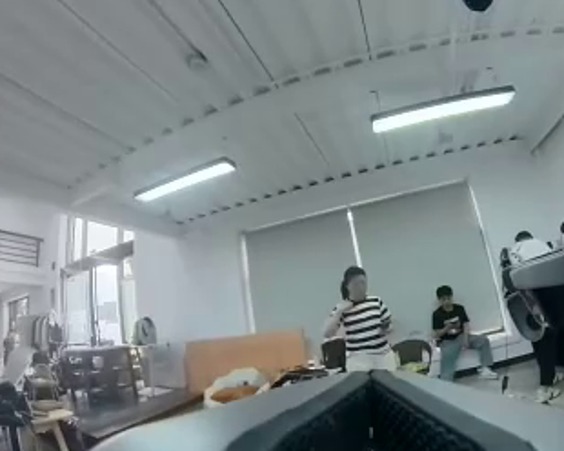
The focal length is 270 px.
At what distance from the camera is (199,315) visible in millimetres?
4323

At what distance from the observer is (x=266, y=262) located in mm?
4181

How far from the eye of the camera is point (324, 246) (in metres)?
3.87

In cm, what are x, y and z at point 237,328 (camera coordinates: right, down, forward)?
(-70.0, 151.3, 403.7)

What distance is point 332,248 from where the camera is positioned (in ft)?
12.55

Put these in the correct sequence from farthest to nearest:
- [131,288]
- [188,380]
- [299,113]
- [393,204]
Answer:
[131,288]
[188,380]
[393,204]
[299,113]

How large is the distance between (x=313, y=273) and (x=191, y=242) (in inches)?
83.48

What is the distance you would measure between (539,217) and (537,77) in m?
1.95

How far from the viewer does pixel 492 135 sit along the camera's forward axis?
8.782ft

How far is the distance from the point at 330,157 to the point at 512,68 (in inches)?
83.01

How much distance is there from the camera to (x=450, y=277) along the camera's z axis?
3058 millimetres

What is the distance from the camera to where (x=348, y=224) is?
3.79 m

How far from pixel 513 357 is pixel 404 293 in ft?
5.52

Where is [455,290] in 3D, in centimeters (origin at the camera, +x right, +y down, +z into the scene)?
(220.4, 85.9, 299.8)

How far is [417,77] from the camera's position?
185.5 cm

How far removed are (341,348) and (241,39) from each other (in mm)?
3443

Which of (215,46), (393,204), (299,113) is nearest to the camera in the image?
(215,46)

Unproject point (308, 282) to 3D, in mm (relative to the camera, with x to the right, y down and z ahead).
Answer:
(359, 820, 3872)

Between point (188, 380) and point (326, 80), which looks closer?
point (326, 80)

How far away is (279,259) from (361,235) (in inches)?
49.79

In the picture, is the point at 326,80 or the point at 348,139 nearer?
the point at 326,80

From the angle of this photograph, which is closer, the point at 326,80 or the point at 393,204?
the point at 326,80

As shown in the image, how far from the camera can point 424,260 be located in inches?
127.61
